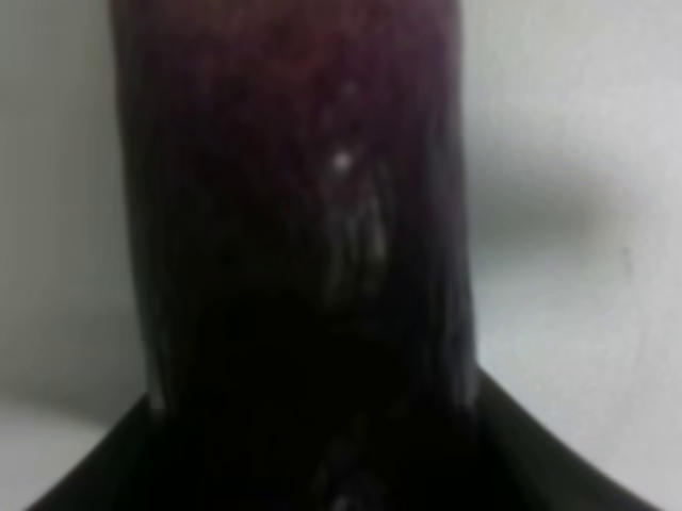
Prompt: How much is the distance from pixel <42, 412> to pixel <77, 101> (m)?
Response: 0.060 m

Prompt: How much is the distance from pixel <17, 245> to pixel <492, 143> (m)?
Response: 0.077 m

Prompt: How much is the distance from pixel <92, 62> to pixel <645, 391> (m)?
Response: 0.116 m

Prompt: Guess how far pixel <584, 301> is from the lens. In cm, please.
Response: 12.0 cm

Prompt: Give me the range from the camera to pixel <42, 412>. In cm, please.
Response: 12.3 cm

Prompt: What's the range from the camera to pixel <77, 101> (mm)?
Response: 95 mm

